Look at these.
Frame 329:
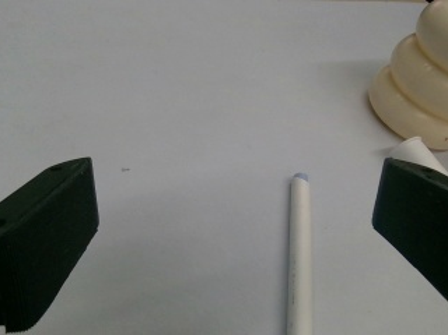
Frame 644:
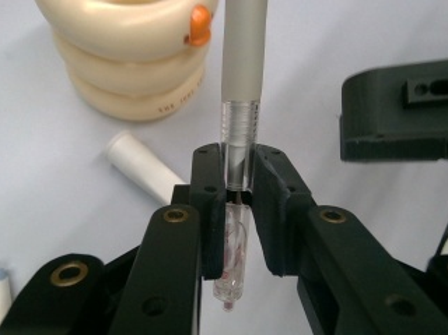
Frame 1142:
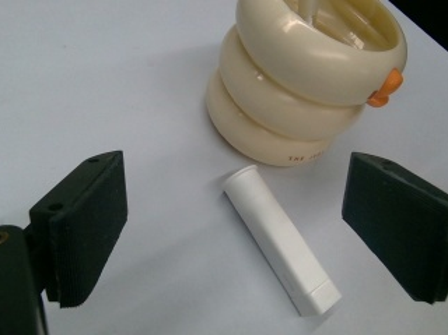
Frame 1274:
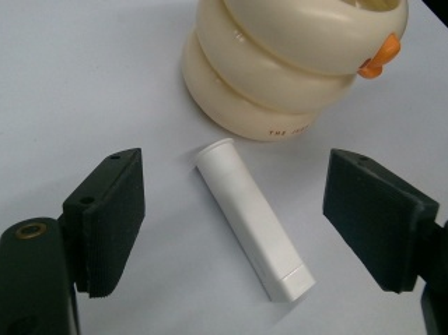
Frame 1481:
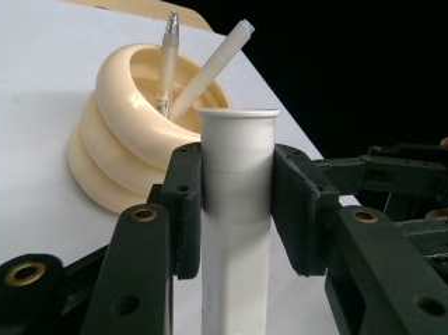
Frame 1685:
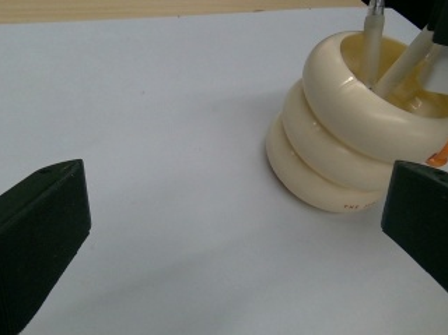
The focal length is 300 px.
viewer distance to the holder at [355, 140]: 17.3 cm.
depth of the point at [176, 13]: 37.6 cm.
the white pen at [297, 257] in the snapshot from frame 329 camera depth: 17.6 cm.
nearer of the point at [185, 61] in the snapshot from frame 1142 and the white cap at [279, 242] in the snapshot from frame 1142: The white cap at [279, 242] in the snapshot from frame 1142.
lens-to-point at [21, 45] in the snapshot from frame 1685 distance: 25.1 cm.
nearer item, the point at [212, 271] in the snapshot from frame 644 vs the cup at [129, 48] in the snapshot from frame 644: The point at [212, 271] in the snapshot from frame 644.
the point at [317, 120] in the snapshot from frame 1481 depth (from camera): 84.3 cm.
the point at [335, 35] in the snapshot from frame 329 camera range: 37.8 cm.
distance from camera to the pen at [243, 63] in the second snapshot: 9.3 cm.
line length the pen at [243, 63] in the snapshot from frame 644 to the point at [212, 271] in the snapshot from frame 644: 6.2 cm.
